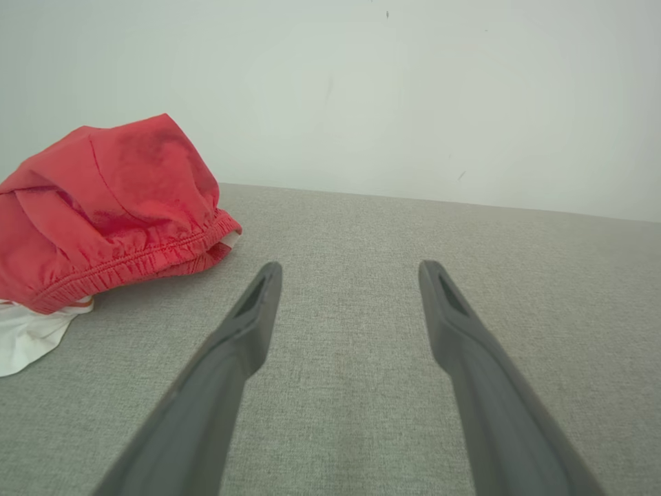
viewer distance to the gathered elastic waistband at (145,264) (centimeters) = 23.1
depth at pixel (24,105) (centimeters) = 63.3
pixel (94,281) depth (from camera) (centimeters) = 21.9
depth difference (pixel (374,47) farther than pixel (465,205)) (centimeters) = 7.9
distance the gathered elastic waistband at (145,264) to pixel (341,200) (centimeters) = 27.6
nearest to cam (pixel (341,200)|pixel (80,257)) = pixel (80,257)
